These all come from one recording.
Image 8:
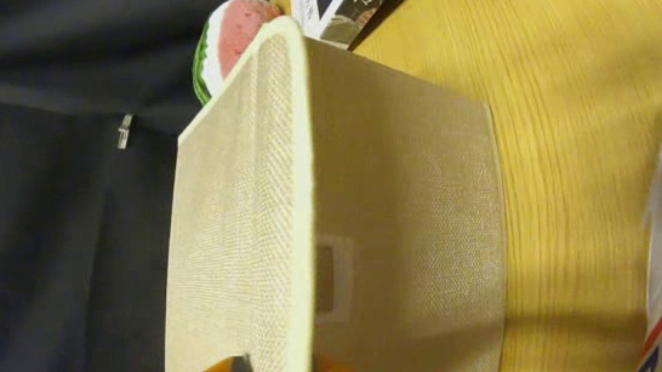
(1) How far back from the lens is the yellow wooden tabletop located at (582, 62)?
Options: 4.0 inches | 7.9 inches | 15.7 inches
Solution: 7.9 inches
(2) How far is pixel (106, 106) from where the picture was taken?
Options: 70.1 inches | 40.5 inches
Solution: 40.5 inches
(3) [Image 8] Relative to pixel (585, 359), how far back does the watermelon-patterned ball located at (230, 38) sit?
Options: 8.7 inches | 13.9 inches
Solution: 13.9 inches
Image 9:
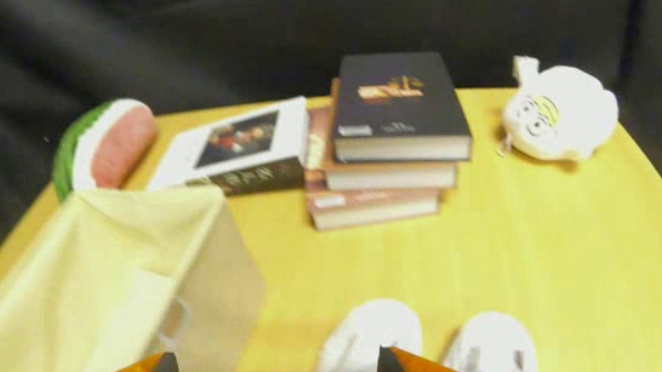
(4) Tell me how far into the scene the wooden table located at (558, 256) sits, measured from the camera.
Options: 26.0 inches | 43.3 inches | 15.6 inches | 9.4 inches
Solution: 15.6 inches
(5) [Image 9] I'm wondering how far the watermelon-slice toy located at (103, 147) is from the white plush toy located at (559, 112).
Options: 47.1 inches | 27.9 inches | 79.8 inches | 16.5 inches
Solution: 27.9 inches
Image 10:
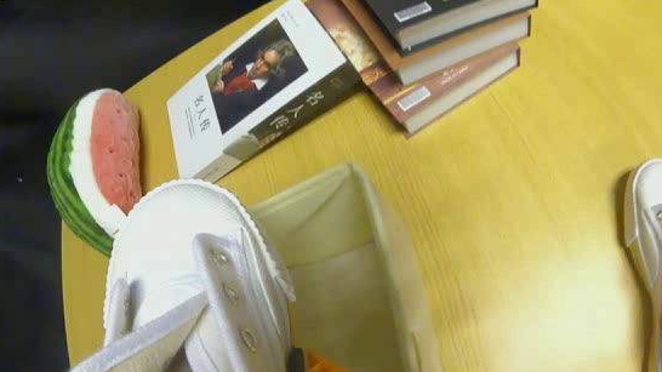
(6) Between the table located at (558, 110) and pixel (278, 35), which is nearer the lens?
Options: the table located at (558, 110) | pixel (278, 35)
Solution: the table located at (558, 110)
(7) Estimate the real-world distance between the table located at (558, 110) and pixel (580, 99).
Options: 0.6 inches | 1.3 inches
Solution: 1.3 inches
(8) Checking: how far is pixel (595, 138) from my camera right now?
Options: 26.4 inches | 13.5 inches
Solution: 13.5 inches
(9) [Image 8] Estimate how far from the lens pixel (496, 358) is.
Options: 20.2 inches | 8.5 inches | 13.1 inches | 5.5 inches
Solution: 8.5 inches
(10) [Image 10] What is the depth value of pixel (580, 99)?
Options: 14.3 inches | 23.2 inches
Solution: 14.3 inches
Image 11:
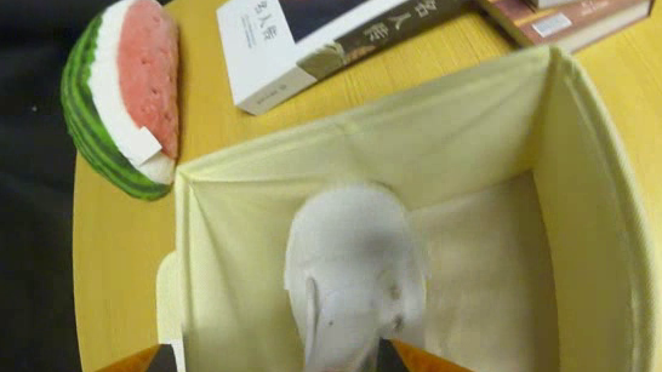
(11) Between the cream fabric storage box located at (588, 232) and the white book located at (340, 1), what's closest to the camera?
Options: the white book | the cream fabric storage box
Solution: the cream fabric storage box
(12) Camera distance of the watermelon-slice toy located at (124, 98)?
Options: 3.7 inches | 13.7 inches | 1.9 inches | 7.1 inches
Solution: 13.7 inches
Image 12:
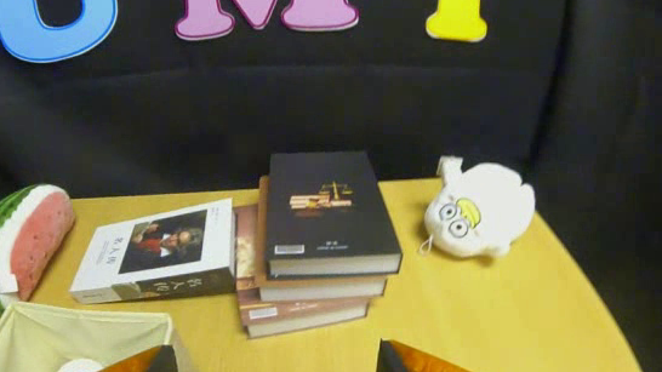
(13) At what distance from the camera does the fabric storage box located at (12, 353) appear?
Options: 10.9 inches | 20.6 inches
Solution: 10.9 inches
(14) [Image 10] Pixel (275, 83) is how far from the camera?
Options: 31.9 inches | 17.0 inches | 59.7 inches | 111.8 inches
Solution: 17.0 inches
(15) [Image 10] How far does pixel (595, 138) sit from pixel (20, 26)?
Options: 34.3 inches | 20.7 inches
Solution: 34.3 inches
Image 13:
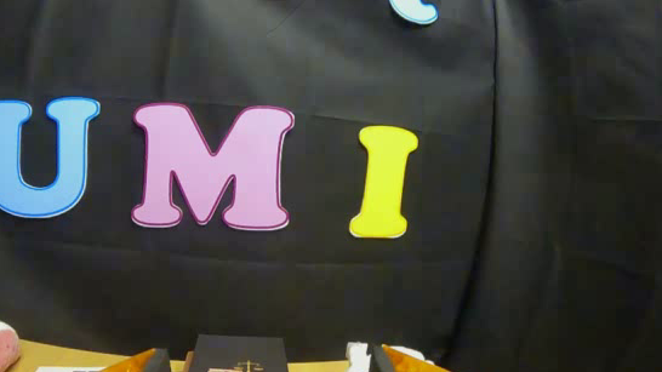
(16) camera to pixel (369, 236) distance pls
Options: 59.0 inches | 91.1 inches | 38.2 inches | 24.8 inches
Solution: 38.2 inches
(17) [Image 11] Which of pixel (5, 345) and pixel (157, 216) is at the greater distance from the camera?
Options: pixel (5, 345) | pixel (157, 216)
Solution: pixel (5, 345)
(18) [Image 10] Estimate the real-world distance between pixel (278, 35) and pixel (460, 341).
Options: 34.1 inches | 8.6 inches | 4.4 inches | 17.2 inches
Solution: 17.2 inches
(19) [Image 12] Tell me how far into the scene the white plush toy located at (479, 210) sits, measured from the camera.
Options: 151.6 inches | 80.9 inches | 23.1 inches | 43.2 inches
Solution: 23.1 inches
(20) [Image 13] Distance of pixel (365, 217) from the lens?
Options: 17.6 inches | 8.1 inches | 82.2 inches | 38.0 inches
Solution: 38.0 inches
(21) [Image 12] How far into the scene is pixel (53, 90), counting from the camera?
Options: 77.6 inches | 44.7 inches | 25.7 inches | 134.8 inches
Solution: 25.7 inches
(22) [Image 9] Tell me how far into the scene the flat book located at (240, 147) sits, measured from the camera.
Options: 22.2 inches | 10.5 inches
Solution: 22.2 inches
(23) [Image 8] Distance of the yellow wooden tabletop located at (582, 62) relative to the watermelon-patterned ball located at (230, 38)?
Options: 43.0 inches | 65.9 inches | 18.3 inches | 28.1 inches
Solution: 18.3 inches
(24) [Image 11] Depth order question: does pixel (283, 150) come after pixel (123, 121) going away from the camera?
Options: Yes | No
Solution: No
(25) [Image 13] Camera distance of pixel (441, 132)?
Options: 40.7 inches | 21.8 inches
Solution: 40.7 inches
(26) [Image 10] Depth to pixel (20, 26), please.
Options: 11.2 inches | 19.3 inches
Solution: 19.3 inches
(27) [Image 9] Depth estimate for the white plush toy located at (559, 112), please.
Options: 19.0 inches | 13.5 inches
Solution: 19.0 inches
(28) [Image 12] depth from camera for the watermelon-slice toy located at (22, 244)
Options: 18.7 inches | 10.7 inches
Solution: 18.7 inches
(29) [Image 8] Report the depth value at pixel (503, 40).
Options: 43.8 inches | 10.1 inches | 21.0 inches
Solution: 10.1 inches
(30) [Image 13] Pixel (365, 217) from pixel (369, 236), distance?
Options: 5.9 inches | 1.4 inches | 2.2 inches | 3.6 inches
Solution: 2.2 inches
